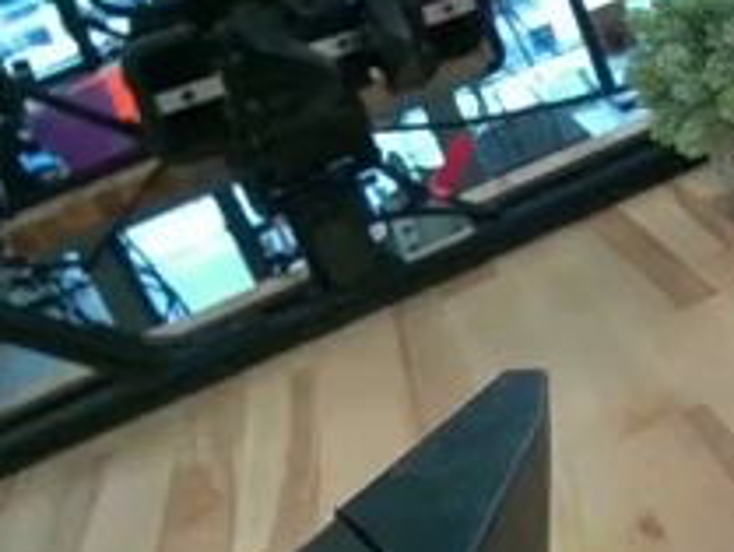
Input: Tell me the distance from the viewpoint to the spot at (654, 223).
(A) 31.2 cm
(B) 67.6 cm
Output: (B) 67.6 cm
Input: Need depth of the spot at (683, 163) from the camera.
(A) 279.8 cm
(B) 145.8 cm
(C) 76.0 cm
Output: (C) 76.0 cm
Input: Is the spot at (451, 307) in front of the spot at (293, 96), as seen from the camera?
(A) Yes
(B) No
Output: (B) No
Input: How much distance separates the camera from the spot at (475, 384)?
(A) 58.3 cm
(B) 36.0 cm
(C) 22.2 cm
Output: (A) 58.3 cm
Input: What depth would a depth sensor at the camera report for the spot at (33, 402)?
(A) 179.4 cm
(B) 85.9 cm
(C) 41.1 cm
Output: (B) 85.9 cm
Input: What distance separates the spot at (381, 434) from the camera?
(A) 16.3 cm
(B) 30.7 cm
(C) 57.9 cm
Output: (C) 57.9 cm
